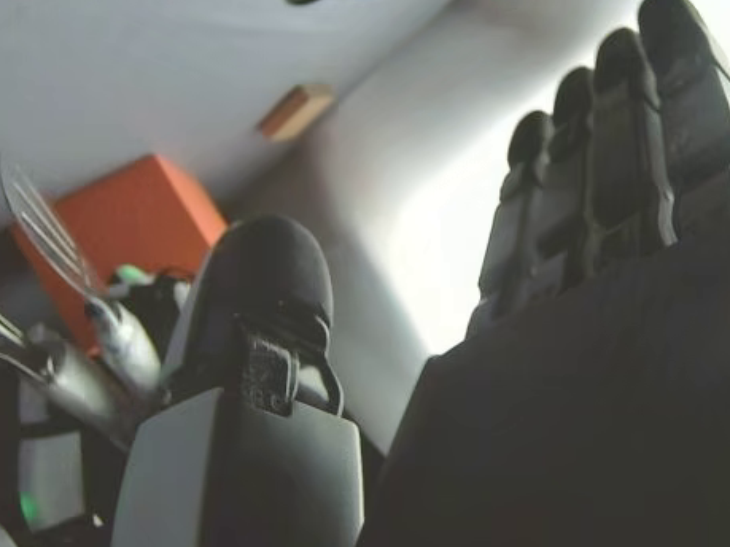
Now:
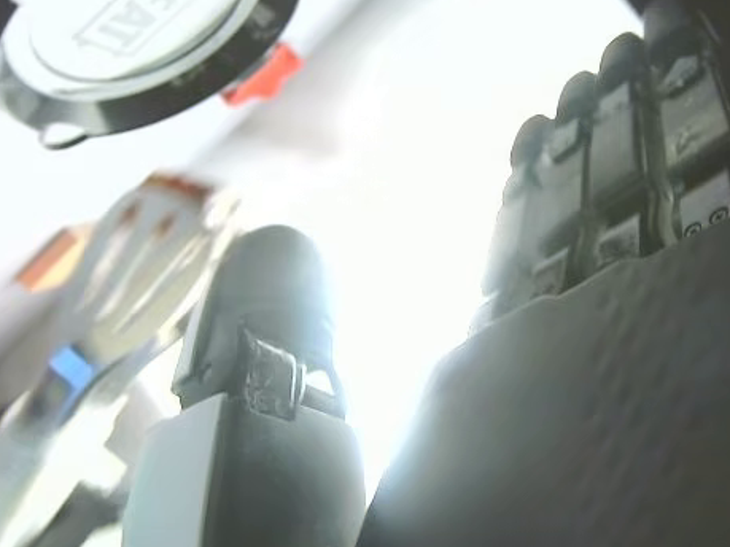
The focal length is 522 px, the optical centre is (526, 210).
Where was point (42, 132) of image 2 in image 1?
out of view
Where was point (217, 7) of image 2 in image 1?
out of view
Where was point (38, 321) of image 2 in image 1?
[275, 166]
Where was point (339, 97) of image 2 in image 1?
out of view
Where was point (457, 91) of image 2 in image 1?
out of view
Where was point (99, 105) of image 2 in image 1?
out of view
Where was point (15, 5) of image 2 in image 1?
out of view
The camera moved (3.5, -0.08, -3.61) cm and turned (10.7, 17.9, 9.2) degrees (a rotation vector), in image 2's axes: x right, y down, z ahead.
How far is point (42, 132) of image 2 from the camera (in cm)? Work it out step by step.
In image 1: out of view, so can't triangulate
Depth ≈ 25.8 cm
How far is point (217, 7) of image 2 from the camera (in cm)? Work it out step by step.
In image 1: out of view, so can't triangulate
Depth ≈ 30.7 cm
